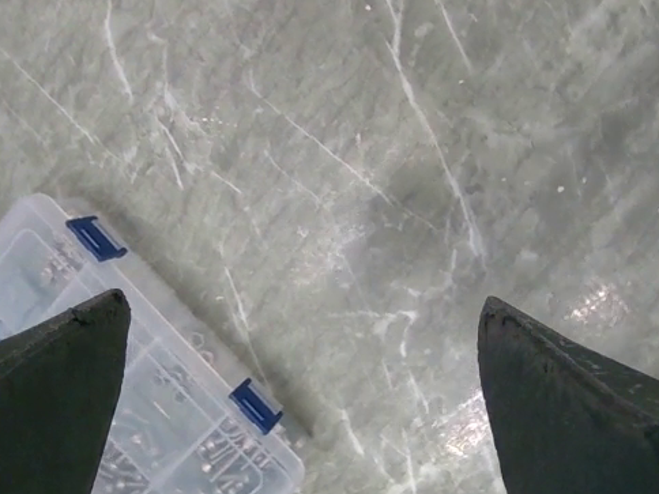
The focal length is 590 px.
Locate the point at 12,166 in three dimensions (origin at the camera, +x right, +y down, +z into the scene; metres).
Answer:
(-0.187, -0.047, 0.344)

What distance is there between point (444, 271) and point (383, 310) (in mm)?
37

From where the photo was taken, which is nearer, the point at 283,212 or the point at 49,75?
the point at 283,212

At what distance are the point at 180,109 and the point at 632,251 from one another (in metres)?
0.236

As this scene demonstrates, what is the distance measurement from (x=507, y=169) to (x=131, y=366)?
0.209 meters

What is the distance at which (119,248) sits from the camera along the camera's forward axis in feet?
0.999

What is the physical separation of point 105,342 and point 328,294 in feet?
0.602

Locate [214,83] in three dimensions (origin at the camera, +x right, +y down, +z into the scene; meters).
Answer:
(-0.060, -0.086, 0.306)

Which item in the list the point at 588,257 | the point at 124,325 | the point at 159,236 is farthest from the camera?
the point at 159,236

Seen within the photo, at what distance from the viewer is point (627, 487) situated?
0.075 meters

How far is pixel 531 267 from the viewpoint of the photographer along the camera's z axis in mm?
282

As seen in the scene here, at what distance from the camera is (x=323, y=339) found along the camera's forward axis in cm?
31.3

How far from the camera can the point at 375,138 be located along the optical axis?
291 mm

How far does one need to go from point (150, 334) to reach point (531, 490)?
22.1 cm

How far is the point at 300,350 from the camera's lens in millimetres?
317

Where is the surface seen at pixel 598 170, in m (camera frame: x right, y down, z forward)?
(0.123, -0.035, 0.268)

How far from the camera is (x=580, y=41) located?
26.2 centimetres

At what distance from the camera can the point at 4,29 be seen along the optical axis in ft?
1.088

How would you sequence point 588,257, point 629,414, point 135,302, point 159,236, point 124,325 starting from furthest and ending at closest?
1. point 159,236
2. point 135,302
3. point 588,257
4. point 124,325
5. point 629,414

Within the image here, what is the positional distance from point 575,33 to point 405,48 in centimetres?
7.7

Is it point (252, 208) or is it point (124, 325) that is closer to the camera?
point (124, 325)

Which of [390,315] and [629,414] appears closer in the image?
[629,414]

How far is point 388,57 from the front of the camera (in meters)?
0.283
